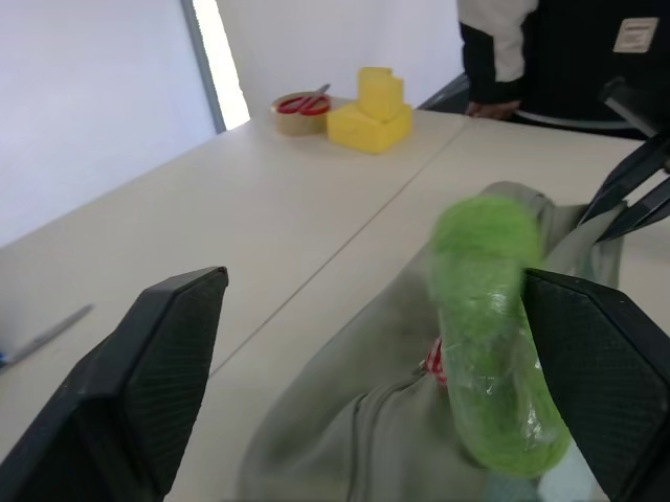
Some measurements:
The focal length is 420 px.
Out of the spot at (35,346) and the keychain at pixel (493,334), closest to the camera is the keychain at pixel (493,334).
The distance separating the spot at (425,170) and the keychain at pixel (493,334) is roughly 49.6 centimetres.
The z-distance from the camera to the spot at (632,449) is 6.2 centimetres.
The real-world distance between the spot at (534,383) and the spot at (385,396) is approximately 13.5 centimetres.
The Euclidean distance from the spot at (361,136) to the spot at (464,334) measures 55.4 centimetres.
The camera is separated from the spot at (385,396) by 22.4 centimetres.
